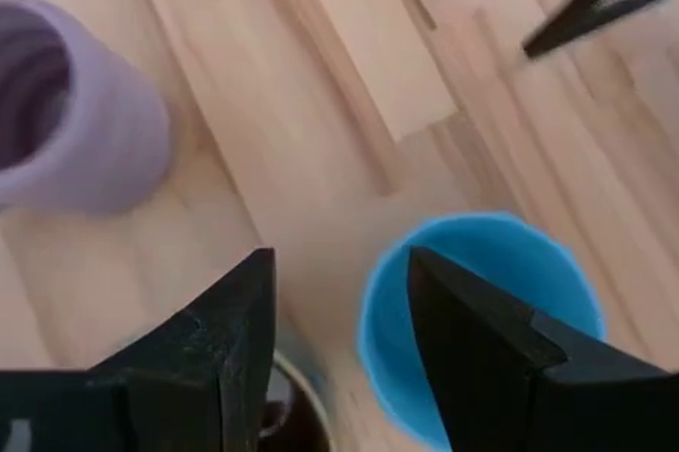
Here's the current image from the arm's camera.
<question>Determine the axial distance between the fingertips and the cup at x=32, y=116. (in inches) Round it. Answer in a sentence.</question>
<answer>To be level with the cup at x=32, y=116, the gripper must still advance 6 in.</answer>
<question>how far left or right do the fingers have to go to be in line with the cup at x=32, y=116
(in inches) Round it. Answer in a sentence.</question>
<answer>Relative to the jaws, the side-to-side position of the cup at x=32, y=116 is 6 in left.</answer>
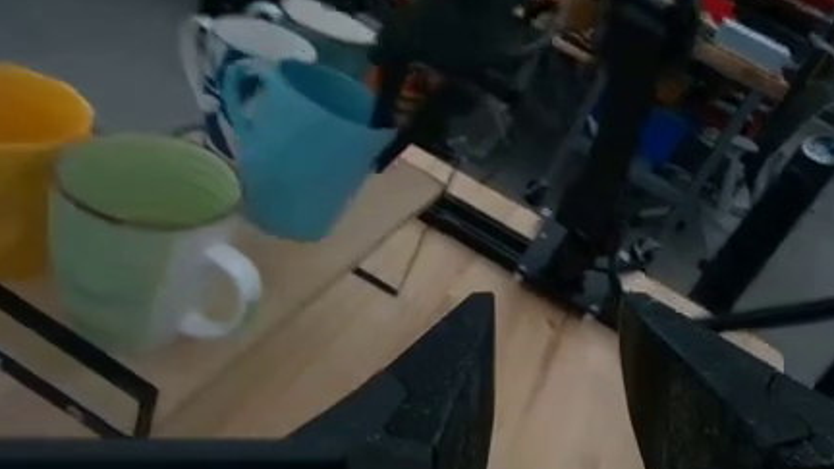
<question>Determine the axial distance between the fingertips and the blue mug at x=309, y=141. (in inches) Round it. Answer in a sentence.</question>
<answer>To be level with the blue mug at x=309, y=141, the gripper must still advance 11 in.</answer>
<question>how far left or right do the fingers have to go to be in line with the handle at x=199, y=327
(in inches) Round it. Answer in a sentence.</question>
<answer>Relative to the jaws, the side-to-side position of the handle at x=199, y=327 is 7 in left.</answer>
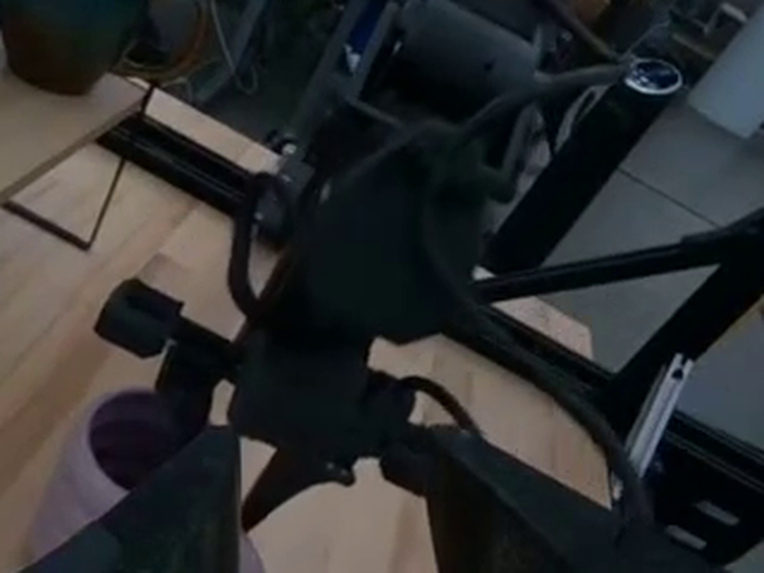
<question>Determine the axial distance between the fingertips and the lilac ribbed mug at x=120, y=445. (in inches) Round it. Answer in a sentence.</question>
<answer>To be level with the lilac ribbed mug at x=120, y=445, the gripper must still advance 11 in.</answer>
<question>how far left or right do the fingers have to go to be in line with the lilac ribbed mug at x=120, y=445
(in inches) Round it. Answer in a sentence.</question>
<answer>Relative to the jaws, the side-to-side position of the lilac ribbed mug at x=120, y=445 is 4 in left.</answer>
